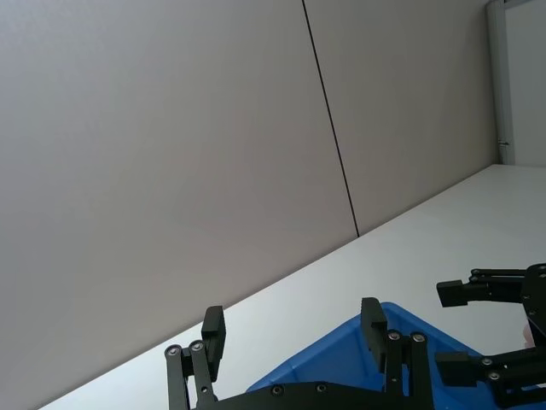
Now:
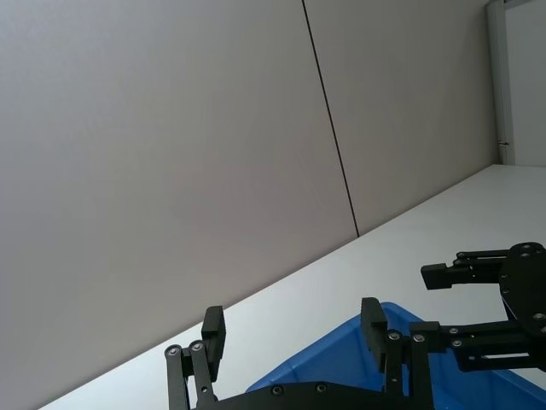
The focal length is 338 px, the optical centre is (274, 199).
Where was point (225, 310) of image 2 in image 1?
[225, 310]
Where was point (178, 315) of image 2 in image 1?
[178, 315]
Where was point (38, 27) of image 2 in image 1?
[38, 27]
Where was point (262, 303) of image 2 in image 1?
[262, 303]
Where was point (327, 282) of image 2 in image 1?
[327, 282]
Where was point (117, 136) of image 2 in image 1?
[117, 135]
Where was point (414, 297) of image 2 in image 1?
[414, 297]
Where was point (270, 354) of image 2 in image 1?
[270, 354]
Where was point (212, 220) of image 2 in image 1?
[211, 220]
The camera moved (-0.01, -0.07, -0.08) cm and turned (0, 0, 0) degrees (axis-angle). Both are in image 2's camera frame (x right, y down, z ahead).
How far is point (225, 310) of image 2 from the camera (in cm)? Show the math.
In image 1: (225, 310)
Lens distortion: small
Without the rotation = (225, 310) rotated by (0, 0, 0) degrees = (225, 310)
Disparity in x = 225 − 225 = 0 px, too small to triangulate
Estimated depth ≈ 53.9 cm
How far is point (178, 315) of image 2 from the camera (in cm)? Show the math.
In image 1: (178, 315)
Lens distortion: small
Without the rotation = (178, 315) rotated by (0, 0, 0) degrees = (178, 315)
Disparity in x = 178 − 178 = 0 px, too small to triangulate
Estimated depth ≈ 51.6 cm
